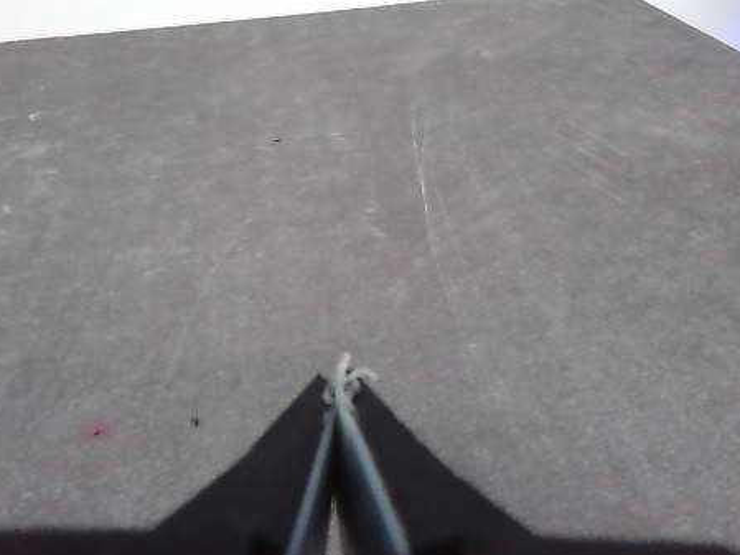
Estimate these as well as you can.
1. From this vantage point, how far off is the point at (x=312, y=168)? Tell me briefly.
Roughly 18.1 in.
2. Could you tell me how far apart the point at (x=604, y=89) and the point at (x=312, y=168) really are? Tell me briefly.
Close to 9.3 in.
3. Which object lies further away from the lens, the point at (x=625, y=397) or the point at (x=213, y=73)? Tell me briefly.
My answer is the point at (x=213, y=73).
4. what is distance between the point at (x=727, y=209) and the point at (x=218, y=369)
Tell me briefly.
About 11.1 in apart.
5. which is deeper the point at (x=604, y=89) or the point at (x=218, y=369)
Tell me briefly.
The point at (x=604, y=89), by depth.
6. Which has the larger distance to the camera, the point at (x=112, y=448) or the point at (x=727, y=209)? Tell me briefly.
Farther: the point at (x=727, y=209)
